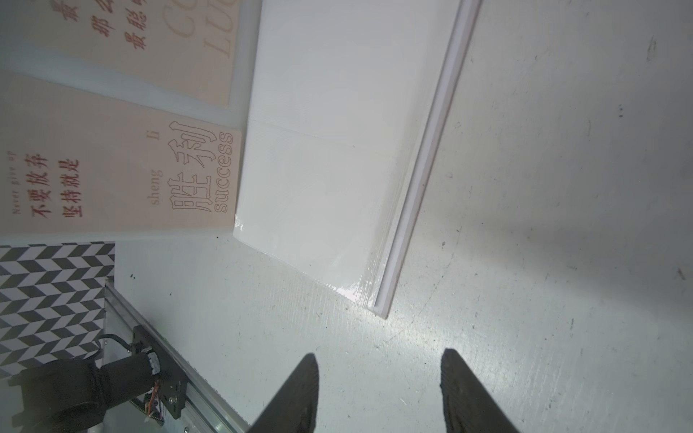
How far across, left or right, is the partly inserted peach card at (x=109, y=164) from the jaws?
left 20.8 centimetres
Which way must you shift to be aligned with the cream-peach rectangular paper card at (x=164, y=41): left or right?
left
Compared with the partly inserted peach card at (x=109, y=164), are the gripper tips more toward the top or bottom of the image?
bottom
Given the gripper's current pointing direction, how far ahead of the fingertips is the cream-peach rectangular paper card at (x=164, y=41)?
18.1 centimetres
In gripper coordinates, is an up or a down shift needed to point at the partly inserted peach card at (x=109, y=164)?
up
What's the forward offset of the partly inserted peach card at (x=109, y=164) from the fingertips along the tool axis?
13.5 centimetres
